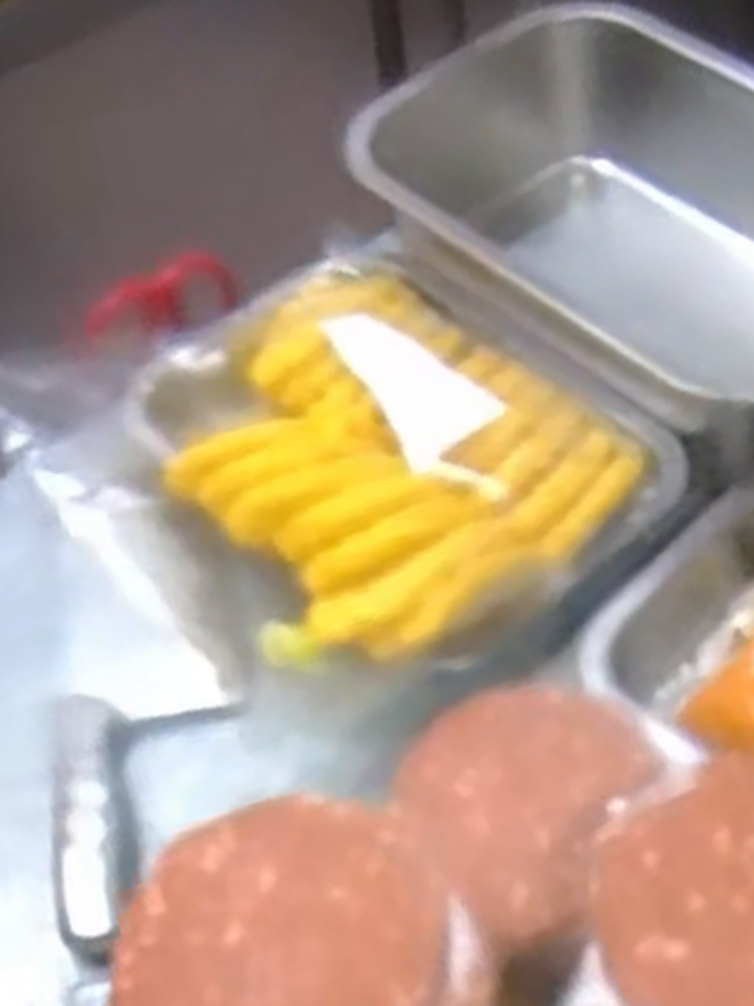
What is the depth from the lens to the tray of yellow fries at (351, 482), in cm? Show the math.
Opposite edges: (144, 450), (684, 450)
True span parallel to the image plane ≈ 26.2 cm
Span in pixels = 684 - 144 = 540 px
Focal length ≈ 1590 px
Distance from the camera = focal length * true span / span in pixels = 1590 * 26.2 / 540 = 77.1 cm
